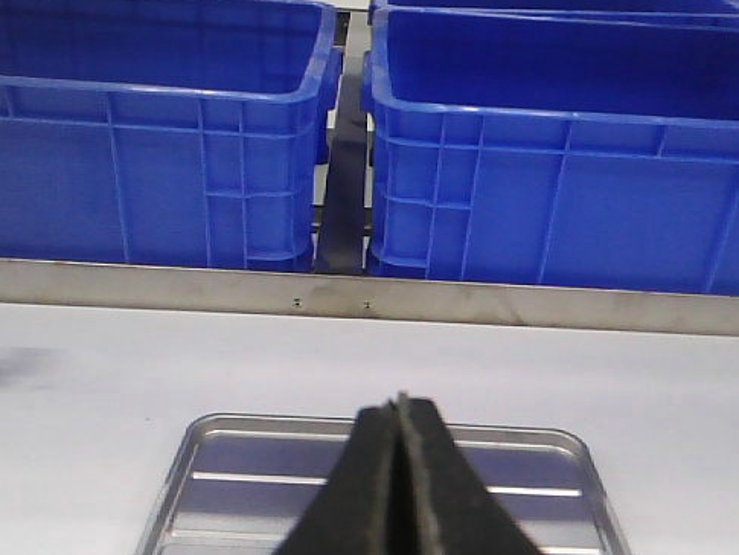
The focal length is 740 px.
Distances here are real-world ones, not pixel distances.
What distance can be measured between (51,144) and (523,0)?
0.690m

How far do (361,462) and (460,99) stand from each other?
732mm

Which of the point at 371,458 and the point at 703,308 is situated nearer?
the point at 371,458

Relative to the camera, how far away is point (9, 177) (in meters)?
0.553

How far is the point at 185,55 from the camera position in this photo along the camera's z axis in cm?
77.5

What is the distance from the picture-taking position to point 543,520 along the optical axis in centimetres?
39.2

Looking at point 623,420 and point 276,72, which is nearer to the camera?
point 623,420

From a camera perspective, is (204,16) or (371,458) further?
(204,16)

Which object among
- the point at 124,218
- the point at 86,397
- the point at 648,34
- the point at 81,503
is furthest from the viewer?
the point at 648,34

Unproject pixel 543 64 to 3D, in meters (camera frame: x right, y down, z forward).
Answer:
(0.181, -0.221, 0.767)

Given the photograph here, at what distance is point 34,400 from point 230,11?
0.447 meters

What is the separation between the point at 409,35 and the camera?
75.8cm

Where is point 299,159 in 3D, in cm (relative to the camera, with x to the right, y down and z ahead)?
(-5.2, -8.7, 54.9)

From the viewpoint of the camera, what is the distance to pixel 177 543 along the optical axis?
36.6 centimetres

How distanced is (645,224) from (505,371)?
0.156m

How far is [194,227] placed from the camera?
0.570 m

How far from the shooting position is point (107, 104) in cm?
51.9

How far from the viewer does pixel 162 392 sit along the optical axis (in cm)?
48.5

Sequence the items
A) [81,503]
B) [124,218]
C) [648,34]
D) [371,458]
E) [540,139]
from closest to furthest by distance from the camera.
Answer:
[371,458]
[81,503]
[540,139]
[124,218]
[648,34]

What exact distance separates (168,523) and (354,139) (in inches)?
20.25

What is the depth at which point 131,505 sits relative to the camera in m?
0.392

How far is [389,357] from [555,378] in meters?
0.118

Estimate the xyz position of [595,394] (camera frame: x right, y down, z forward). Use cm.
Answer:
(15.3, 7.9, 50.6)
